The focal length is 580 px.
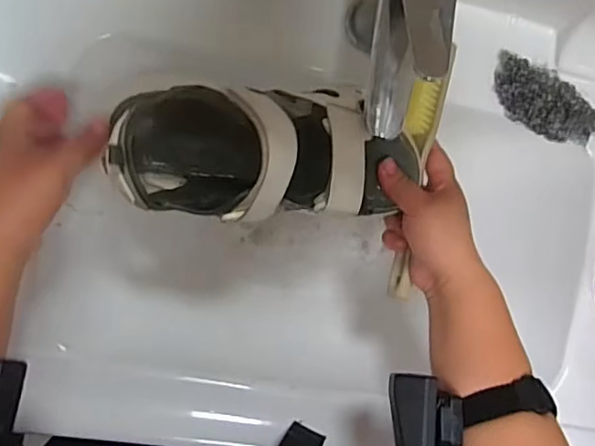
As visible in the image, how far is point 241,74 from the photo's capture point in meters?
0.532

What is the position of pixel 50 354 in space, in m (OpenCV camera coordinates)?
(-0.210, 0.112, 0.507)

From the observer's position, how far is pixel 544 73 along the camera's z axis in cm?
51.1

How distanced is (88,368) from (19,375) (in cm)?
19.9

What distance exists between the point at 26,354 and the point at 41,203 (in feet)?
0.569

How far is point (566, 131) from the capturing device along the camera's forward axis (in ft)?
1.667

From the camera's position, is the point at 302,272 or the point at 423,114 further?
the point at 302,272

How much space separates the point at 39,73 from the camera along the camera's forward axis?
0.506 meters

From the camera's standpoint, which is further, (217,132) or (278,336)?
(278,336)

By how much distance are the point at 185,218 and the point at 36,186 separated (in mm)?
205

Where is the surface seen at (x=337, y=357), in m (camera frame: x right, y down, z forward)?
(0.042, 0.139, 0.593)

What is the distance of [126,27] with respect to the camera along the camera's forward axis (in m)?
0.501

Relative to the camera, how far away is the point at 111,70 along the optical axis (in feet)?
1.657

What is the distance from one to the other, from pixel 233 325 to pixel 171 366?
71 millimetres

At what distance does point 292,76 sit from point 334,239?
181 millimetres

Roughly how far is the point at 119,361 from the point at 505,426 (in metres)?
0.346

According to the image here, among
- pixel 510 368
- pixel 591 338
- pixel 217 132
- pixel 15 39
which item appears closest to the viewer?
pixel 510 368

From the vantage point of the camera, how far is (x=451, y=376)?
0.407 m

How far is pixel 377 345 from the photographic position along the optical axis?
1.962 ft

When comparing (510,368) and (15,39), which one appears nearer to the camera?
(510,368)

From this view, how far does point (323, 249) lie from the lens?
0.618 m

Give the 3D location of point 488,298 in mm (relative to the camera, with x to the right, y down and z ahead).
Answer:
(141, 56, 418)

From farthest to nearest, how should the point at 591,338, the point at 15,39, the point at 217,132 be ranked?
the point at 591,338 → the point at 15,39 → the point at 217,132
